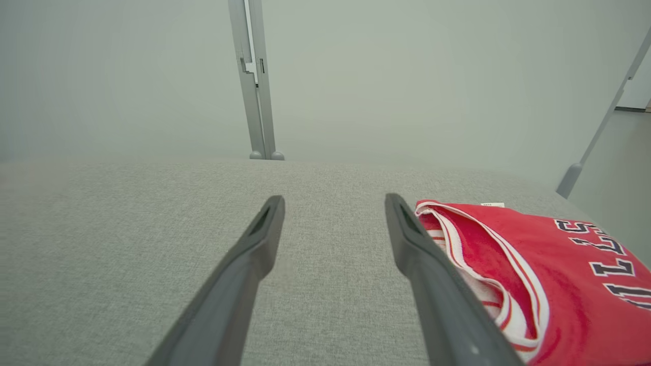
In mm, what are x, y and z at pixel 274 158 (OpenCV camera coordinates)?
(-156, -76, 793)

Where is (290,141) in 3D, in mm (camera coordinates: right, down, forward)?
(-103, -125, 761)

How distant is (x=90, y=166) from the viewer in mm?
418

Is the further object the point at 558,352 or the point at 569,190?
the point at 569,190

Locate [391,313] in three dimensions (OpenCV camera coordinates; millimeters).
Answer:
(54, 106, 201)

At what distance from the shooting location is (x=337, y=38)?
2.017 ft

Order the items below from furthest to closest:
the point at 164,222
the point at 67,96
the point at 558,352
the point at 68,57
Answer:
the point at 67,96 → the point at 68,57 → the point at 164,222 → the point at 558,352

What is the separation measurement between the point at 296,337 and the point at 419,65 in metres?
0.67

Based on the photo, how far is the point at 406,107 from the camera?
692mm

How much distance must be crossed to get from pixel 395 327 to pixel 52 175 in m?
0.55

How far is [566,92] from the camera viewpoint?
64.8 cm

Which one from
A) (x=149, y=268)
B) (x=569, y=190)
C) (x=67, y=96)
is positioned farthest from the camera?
(x=569, y=190)

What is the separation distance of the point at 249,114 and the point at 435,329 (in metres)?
0.74

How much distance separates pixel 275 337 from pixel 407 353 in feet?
0.32

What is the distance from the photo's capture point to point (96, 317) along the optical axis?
0.19m

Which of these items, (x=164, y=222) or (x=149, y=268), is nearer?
(x=149, y=268)

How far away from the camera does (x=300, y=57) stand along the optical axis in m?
0.64

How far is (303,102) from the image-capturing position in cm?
70.0

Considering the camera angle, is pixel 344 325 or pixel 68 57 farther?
pixel 68 57

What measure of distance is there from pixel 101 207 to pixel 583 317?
0.49 meters

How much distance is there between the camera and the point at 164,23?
61.4 cm

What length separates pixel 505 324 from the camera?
154mm

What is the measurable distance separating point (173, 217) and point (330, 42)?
54.3cm
